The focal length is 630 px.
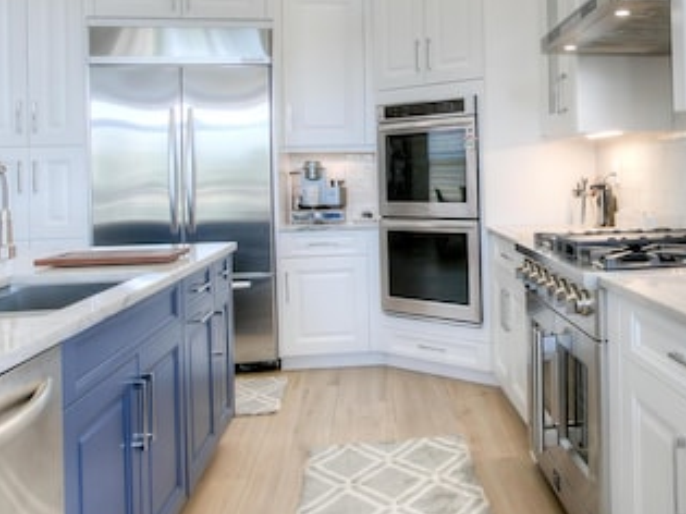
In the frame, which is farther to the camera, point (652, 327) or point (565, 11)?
point (565, 11)

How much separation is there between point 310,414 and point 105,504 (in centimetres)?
174

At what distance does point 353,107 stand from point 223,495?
243 cm

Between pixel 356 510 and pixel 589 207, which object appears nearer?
pixel 356 510

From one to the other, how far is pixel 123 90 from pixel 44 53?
1.67 feet

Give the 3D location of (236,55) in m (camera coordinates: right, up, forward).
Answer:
(-0.62, 1.24, 3.97)

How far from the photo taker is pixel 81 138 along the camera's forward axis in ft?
13.6

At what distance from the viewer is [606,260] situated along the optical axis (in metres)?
1.70

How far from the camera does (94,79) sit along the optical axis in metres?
4.06

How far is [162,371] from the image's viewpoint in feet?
7.10

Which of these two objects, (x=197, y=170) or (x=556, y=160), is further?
(x=197, y=170)

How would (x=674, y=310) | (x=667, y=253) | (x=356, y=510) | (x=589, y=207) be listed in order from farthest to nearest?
(x=589, y=207)
(x=356, y=510)
(x=667, y=253)
(x=674, y=310)

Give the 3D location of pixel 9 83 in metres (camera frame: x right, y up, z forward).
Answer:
(-1.90, 1.05, 4.16)

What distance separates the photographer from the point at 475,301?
137 inches

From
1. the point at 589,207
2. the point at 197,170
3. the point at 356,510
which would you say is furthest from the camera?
the point at 197,170

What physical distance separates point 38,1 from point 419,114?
234 centimetres

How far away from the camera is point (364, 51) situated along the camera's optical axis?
406 cm

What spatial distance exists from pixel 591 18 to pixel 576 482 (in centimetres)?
147

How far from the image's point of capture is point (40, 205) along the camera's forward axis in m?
4.21

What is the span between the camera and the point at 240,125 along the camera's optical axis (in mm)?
3994

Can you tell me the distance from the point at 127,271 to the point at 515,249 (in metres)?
1.57

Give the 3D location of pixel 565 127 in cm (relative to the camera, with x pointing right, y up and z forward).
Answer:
(105, 61, 279)

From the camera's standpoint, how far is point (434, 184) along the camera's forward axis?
363 centimetres
